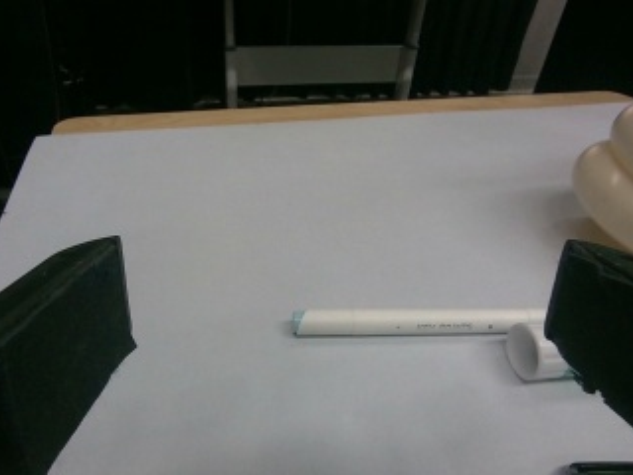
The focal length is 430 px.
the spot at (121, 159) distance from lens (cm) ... 34.9
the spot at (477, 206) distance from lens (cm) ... 33.3
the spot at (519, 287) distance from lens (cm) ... 25.8
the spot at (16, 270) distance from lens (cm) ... 23.6
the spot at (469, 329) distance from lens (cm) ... 22.0
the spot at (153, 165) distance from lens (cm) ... 34.5
